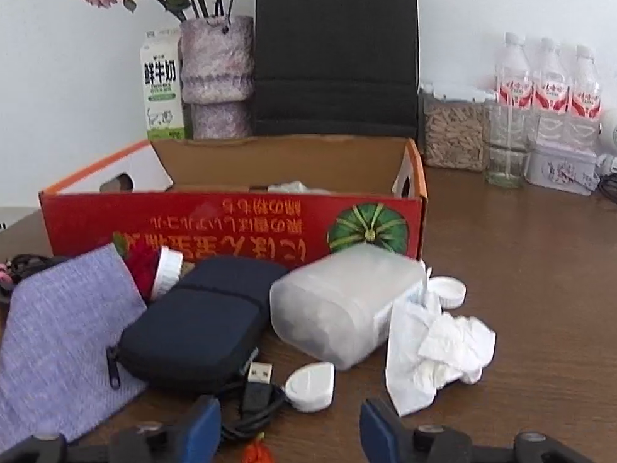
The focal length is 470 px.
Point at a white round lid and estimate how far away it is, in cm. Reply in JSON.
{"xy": [309, 385], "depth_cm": 24.0}
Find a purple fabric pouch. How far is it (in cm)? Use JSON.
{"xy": [71, 311], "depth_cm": 25.6}
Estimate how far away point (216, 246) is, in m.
0.364
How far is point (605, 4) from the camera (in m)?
0.533
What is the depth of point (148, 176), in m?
0.544
